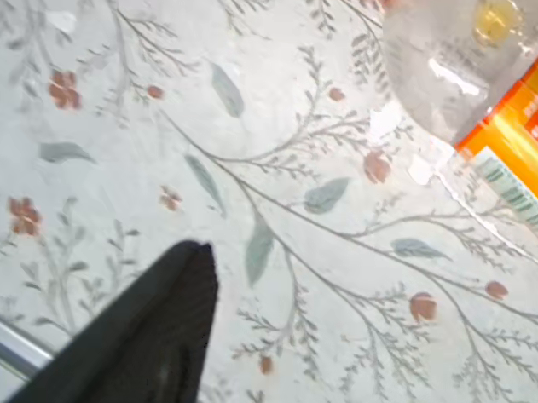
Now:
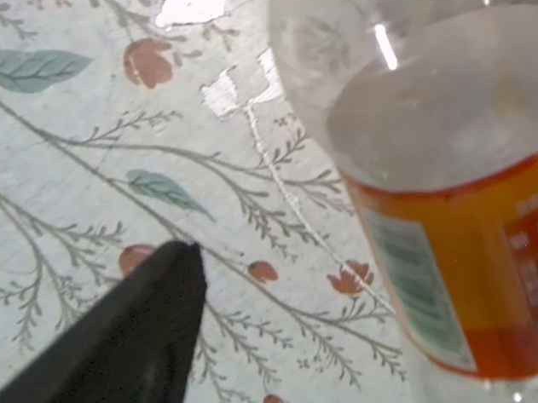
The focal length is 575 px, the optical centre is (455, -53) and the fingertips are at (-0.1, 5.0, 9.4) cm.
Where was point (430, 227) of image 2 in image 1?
[492, 146]
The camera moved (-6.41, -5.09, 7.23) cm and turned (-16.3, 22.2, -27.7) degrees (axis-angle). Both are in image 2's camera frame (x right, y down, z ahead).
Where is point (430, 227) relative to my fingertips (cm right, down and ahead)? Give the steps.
In image 1: (492, 146)
Lens distortion: small
With the camera's turn undone = (492, 146) rotated by (16.3, -22.2, 27.7) degrees = (212, -73)
Parallax in y = -73 - 227 = -300 px
Pixels from centre = -73 - (-53) = -20 px
Depth = (focal length * move down - pixels from centre * move ahead) / parallax = (575 * (-5.09) - (-20) * 7.23) / (-300) = (-2926.75 - (-144.6)) / (-300) = -2782.15 / (-300) = 9.3 cm
Right of the camera ~ -0.4 cm
Down from the camera ~ 4.2 cm
From the fingertips = (right, down, depth) - fingertips = (-0.4, 4.2, 9.3) - (-0.1, 5.0, 9.4) = (-0.3, -0.8, -0.1) cm
If I closed now, would that point be between the fingertips? yes
